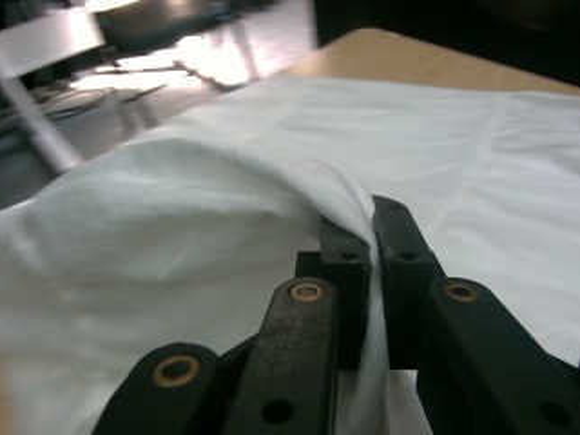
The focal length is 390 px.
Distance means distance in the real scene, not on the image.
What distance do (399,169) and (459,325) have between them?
0.36 meters

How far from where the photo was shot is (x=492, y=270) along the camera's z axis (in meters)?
0.29

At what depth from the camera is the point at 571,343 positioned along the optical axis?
24.6 centimetres

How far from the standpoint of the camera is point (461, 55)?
553 millimetres

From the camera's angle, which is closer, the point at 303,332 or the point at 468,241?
the point at 303,332

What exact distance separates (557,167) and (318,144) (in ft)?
0.81

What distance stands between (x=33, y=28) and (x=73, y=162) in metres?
0.52

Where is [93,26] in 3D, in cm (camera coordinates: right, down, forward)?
(-60.5, -59.4, 127.1)

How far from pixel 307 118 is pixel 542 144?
26.8 centimetres

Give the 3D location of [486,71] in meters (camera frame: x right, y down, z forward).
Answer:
(0.269, -0.200, 0.514)

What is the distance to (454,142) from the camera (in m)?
0.42

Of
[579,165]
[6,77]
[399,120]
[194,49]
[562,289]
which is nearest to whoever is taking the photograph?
[562,289]

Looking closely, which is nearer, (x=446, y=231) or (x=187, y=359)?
(x=187, y=359)

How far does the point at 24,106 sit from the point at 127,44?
688mm

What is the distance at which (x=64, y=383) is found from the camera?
0.931ft

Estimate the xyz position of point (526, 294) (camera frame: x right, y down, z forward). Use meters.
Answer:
(0.175, 0.057, 0.275)

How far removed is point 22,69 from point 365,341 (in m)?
1.93

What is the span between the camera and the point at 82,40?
1.66 metres

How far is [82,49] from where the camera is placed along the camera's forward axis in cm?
167.3

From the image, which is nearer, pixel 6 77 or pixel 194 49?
pixel 6 77

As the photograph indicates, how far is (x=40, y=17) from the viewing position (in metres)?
1.56

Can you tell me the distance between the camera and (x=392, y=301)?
7.9cm

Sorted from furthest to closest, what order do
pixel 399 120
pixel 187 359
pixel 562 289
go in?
1. pixel 399 120
2. pixel 562 289
3. pixel 187 359
